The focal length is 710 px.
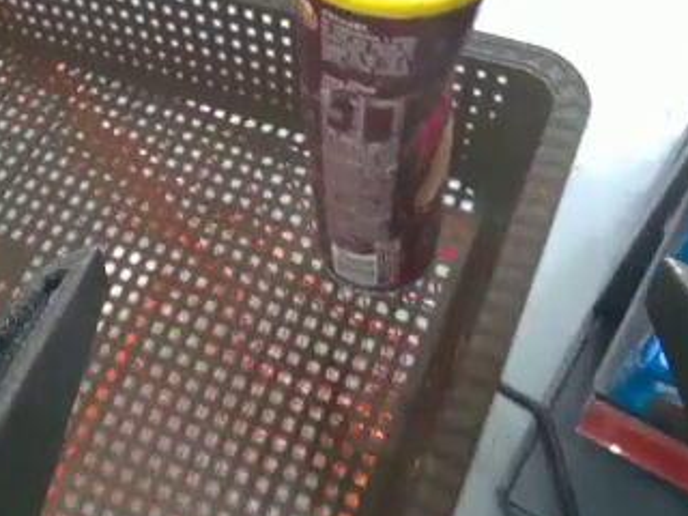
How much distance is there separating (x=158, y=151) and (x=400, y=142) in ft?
0.752

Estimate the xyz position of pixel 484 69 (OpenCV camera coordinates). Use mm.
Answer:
(68, -91, 354)

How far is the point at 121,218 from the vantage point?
0.423 m

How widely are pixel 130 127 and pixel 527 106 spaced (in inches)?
9.53

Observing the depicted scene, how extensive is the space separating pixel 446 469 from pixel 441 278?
0.441 feet

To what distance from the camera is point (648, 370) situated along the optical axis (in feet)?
1.827

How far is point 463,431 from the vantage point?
28.5cm

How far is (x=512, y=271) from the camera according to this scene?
31.4cm

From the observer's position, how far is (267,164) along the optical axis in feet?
1.418

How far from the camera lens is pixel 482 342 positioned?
0.983 feet

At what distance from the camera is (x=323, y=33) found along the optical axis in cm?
21.6

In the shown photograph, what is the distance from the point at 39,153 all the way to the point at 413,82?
0.982 ft

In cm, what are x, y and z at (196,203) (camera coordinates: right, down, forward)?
(-8.8, -3.2, 42.3)

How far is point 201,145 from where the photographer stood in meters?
0.440

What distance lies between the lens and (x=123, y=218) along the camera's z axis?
423 mm

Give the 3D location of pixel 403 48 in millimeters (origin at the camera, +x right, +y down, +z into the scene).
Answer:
(17, -61, 214)
